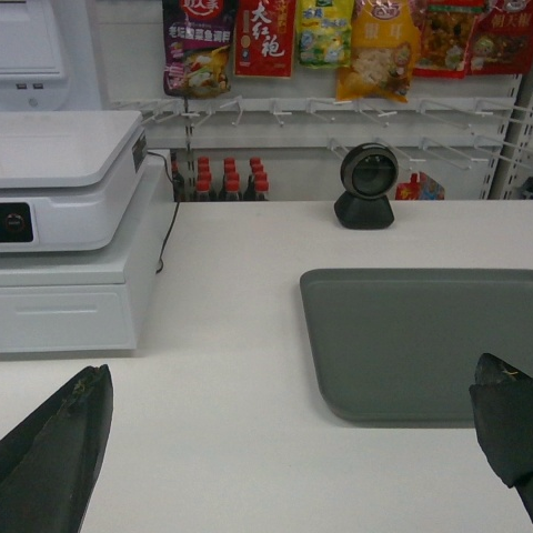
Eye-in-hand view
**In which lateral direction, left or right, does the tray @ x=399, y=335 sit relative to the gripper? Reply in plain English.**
The lateral correction needed for the tray @ x=399, y=335 is to the right.

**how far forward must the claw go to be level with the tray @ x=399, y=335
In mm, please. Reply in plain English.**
The remaining forward travel before the fingers are even with the tray @ x=399, y=335 is 315 mm.

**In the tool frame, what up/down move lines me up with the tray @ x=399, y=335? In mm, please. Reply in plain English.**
The up/down offset of the tray @ x=399, y=335 from the tool axis, in the tool frame, is 240 mm down.

